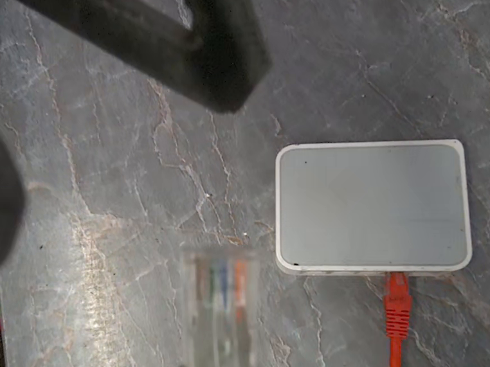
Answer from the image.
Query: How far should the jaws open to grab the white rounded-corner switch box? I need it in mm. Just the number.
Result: 70
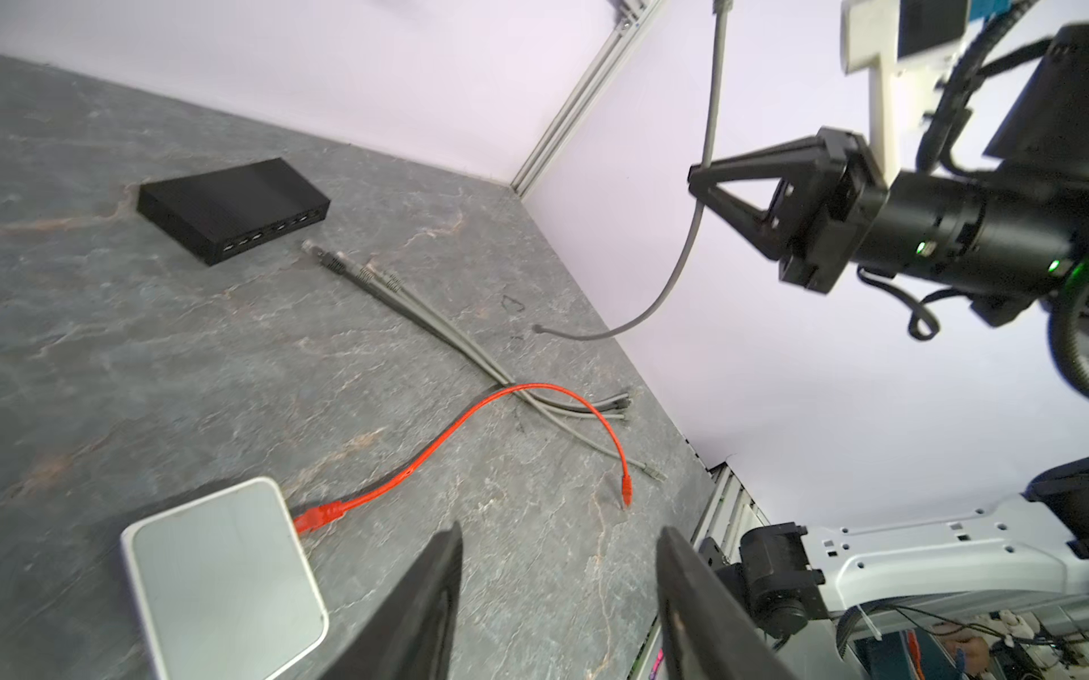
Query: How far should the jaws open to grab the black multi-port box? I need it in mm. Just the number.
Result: 80
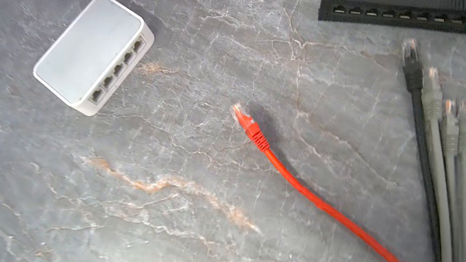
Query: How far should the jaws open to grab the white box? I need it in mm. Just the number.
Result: 104
